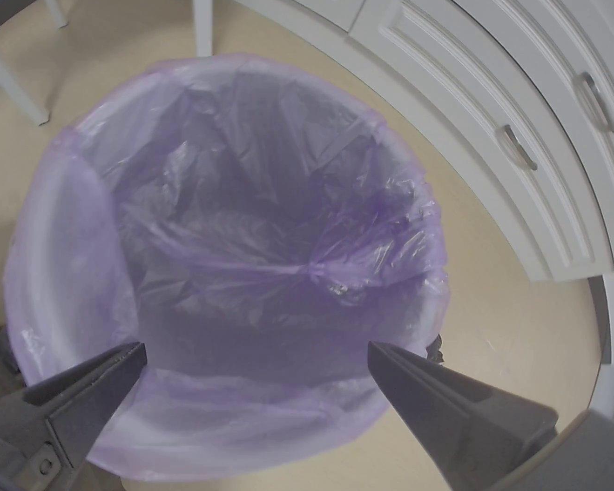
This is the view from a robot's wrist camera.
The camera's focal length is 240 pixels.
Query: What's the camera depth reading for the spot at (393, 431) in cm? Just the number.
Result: 37.8
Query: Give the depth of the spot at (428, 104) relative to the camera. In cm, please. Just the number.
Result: 44.7
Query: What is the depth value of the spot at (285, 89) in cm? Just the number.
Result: 13.7
